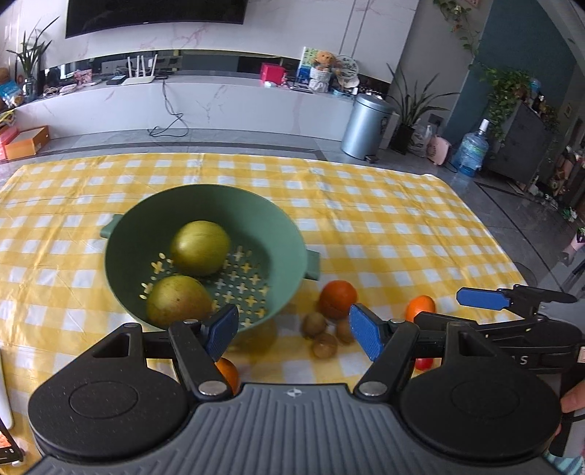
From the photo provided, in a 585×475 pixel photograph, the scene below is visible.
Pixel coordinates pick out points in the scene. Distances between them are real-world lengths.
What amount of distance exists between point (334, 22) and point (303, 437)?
208.1 cm

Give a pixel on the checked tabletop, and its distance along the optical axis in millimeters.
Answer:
(384,227), 475 millimeters

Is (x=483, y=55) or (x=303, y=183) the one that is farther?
(x=483, y=55)

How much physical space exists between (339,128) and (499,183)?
2.261 metres

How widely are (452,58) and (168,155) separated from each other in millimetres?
2467

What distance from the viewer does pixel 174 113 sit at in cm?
141.6

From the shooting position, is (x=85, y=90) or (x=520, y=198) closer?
(x=85, y=90)

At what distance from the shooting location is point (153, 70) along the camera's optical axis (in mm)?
1332

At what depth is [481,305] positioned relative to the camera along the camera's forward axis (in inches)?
8.44

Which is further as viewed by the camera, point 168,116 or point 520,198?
point 520,198

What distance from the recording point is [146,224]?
10.99 inches

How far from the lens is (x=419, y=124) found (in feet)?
6.883

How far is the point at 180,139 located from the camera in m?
1.402

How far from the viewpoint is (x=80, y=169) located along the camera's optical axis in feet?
1.348

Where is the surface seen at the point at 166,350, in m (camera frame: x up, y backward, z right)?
(-0.042, -0.094, -0.051)

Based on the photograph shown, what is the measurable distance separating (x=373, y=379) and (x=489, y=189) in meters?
2.908

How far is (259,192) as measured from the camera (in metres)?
0.465

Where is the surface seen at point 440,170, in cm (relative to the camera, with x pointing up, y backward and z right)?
(63.5, -203.2, 125.3)
